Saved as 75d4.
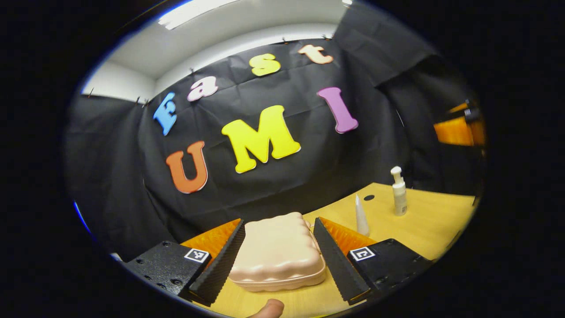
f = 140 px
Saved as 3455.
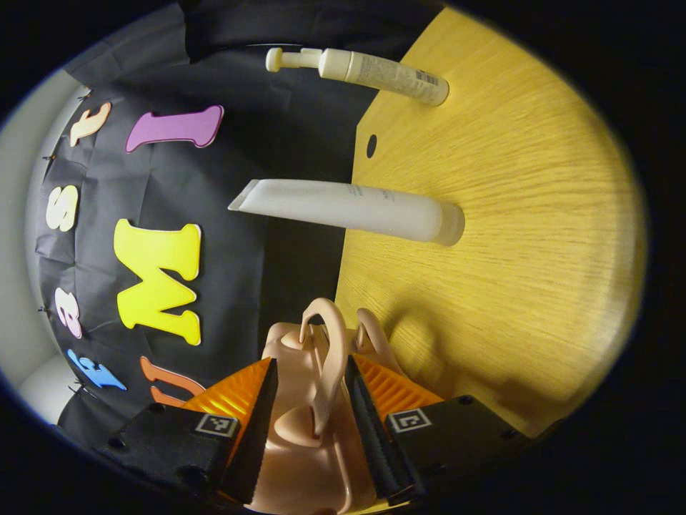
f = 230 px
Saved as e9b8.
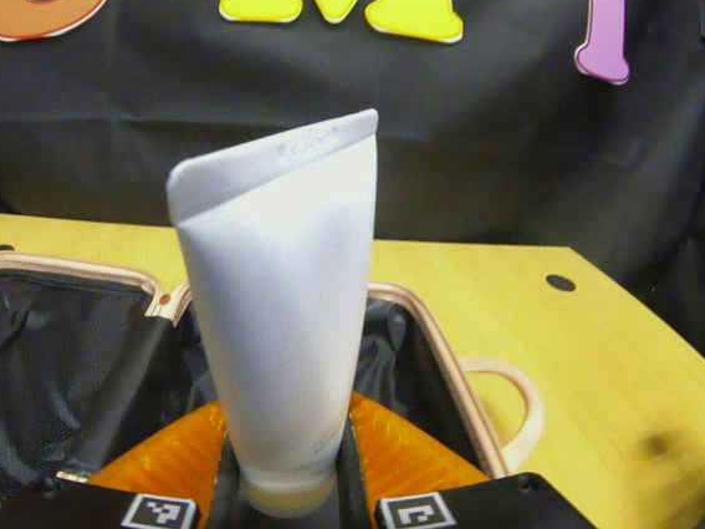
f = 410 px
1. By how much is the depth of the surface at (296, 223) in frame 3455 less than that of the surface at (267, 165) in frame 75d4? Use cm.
18.3 cm
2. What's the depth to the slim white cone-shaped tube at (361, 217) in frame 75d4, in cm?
29.3 cm
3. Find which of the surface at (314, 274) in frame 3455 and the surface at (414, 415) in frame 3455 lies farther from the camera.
the surface at (314, 274) in frame 3455
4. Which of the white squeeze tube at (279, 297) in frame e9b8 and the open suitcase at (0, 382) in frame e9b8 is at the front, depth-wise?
the white squeeze tube
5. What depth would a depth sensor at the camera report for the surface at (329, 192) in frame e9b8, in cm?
7.0 cm
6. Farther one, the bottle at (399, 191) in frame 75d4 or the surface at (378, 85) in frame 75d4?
the surface at (378, 85) in frame 75d4
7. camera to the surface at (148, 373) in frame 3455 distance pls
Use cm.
43.0 cm
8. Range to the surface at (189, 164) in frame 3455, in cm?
40.0 cm
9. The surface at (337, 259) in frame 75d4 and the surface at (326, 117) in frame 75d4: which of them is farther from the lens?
the surface at (326, 117) in frame 75d4
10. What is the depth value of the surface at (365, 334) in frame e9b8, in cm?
37.9 cm
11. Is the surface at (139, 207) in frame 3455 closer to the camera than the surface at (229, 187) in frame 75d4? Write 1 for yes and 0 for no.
1
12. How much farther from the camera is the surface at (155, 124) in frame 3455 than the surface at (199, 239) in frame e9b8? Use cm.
29.7 cm
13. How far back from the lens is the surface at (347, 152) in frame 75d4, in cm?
64.7 cm
